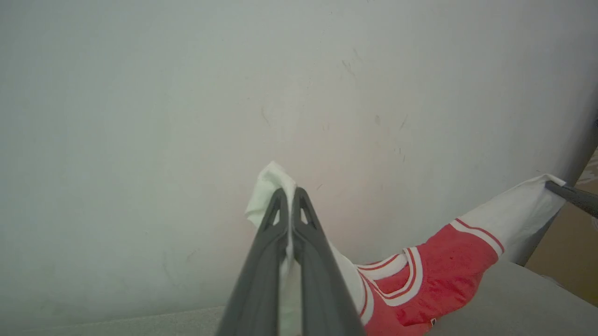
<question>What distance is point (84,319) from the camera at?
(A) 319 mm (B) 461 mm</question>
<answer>A</answer>
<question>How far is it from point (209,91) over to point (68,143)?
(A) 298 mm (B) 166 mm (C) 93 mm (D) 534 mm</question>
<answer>B</answer>
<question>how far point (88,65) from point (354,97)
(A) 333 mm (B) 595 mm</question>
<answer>A</answer>
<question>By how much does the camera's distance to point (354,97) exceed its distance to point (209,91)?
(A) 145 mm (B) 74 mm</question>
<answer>B</answer>
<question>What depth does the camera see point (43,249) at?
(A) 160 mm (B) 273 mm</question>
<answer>B</answer>
